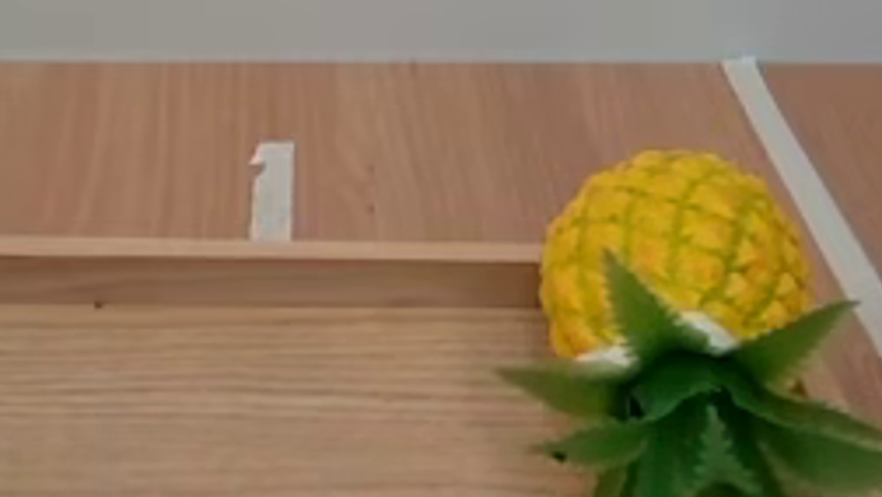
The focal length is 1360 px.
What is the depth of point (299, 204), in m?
0.410
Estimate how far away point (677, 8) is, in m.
0.475
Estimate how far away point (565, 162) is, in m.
0.430
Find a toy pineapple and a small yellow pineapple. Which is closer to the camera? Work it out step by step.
Toy pineapple: pixel (687, 334), depth ≈ 25.2 cm
Small yellow pineapple: pixel (687, 218), depth ≈ 28.2 cm
Depths: 25.2 < 28.2
Closer: toy pineapple
